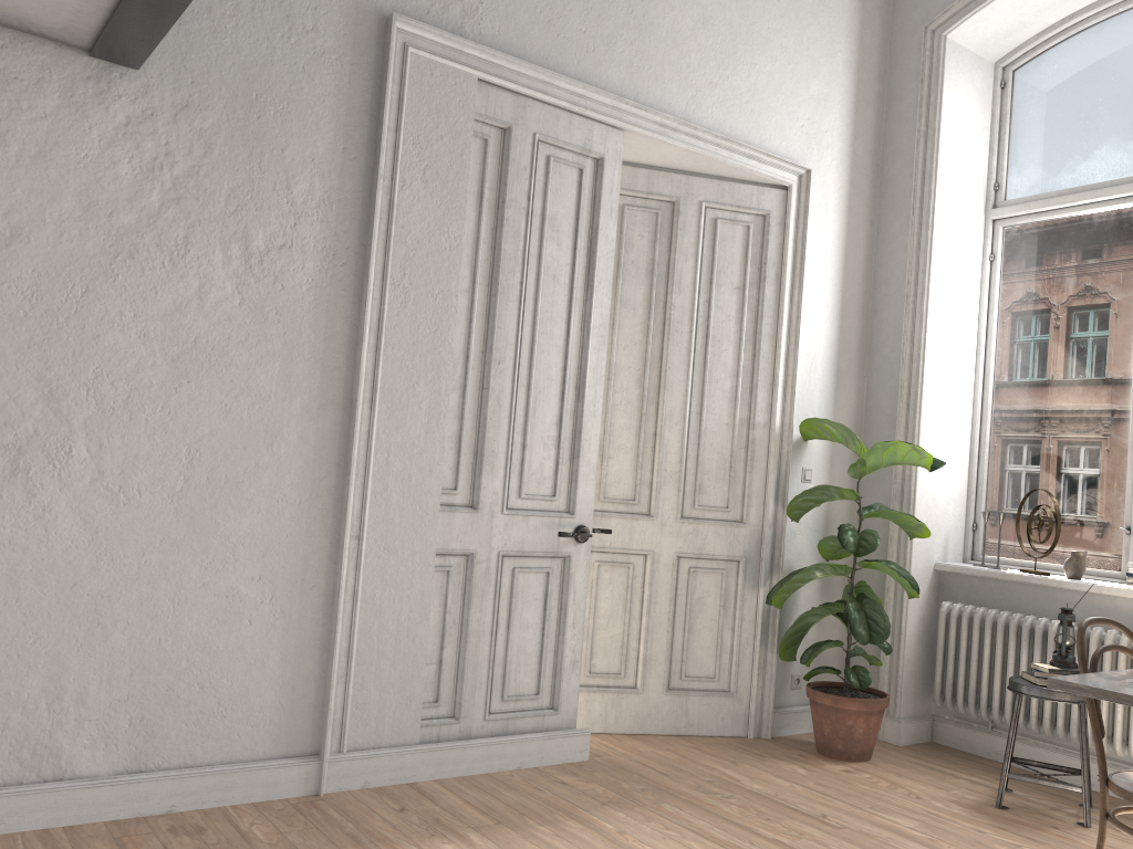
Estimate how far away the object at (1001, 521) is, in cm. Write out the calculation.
Edges: (1002, 509), (1000, 568)
Actual span ≈ 30.2 cm
Span in the image = sqrt((1002 - 1000)^2 + (568 - 509)^2) = 59 px
Focal length ≈ 980 px
Distance from the camera = focal length * actual span / span in the image = 980 * 30.2 / 59 = 501.6 cm
